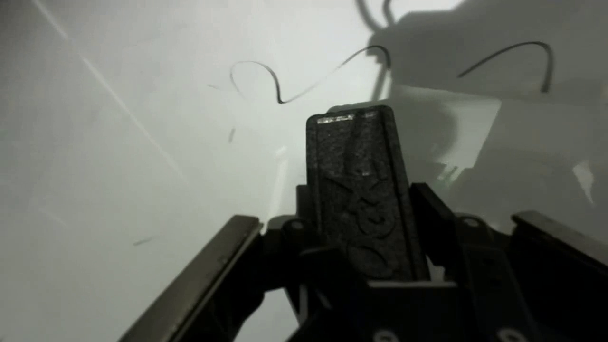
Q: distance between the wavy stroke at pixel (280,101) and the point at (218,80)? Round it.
About 0.07 m apart.
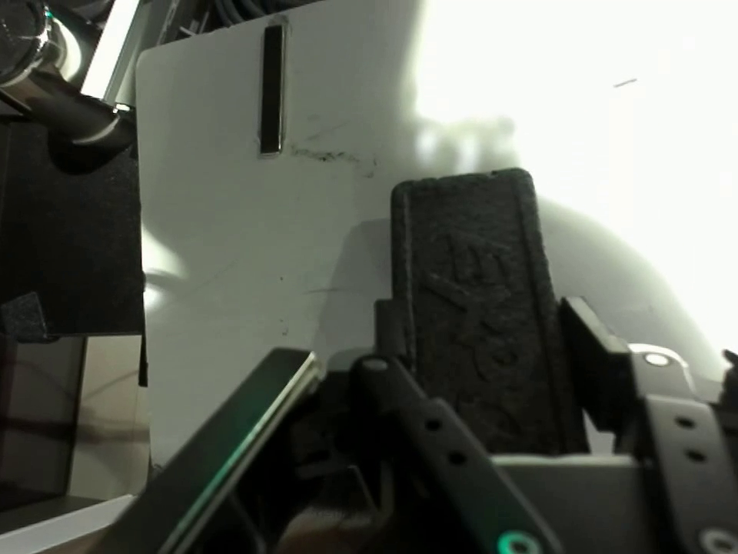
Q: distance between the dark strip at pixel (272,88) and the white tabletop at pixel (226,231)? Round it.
About 0.07 m apart.
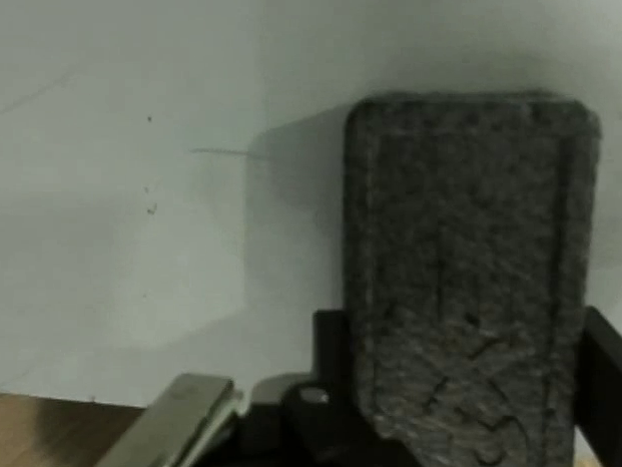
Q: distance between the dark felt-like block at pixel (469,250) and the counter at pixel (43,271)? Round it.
About 0.12 m apart.
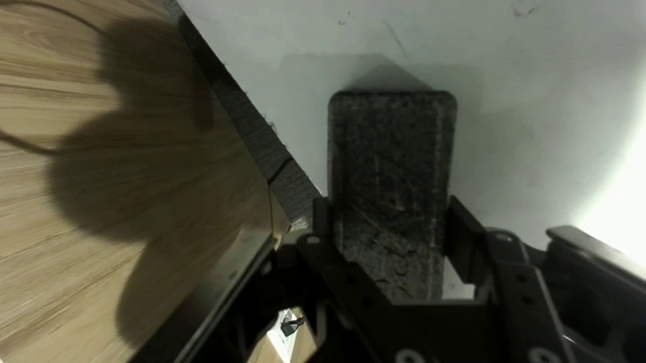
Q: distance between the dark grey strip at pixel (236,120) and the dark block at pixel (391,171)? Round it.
About 0.89 m apart.
